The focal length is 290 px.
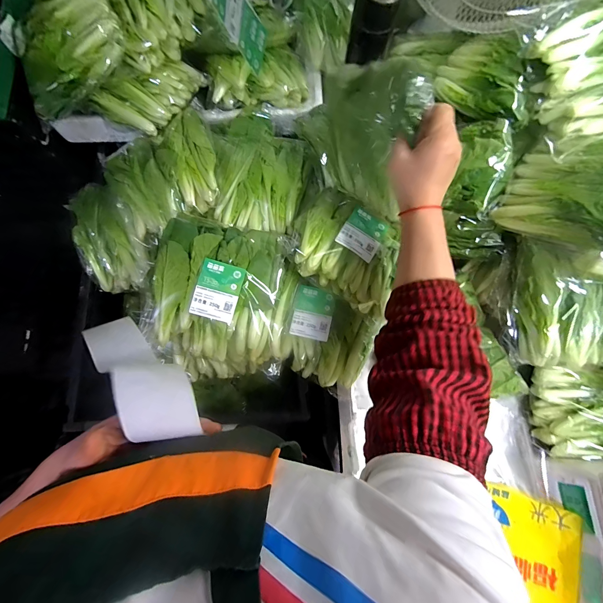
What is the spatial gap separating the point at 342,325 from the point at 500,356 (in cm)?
25.0

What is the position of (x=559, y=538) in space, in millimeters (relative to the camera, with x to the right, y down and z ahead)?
(360, 330, 405)

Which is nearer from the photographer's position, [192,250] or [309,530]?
[309,530]

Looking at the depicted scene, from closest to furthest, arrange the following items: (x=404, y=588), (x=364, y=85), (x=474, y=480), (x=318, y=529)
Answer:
(x=404, y=588)
(x=318, y=529)
(x=474, y=480)
(x=364, y=85)

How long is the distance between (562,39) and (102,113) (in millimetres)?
698

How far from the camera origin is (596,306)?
1.337 feet

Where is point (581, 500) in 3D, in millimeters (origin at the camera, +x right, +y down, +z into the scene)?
(392, 278, 406)

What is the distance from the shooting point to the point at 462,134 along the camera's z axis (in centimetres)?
44.1

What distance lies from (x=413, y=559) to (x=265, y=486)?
106 mm

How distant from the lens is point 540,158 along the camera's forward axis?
16.48 inches

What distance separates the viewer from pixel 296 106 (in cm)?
52.8

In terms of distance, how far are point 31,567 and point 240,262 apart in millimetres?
337

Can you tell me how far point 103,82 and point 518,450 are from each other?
0.874 m

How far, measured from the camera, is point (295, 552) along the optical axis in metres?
0.174

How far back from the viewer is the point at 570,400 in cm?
44.2

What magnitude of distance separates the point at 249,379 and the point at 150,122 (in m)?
0.475

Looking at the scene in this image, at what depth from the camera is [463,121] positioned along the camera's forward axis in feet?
1.467

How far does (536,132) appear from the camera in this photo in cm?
43.5

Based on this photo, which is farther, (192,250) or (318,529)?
(192,250)

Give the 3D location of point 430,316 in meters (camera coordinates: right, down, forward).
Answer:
(0.132, 0.016, 0.297)

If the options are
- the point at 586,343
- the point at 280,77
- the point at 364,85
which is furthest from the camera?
the point at 280,77

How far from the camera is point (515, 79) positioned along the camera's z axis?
0.412 metres
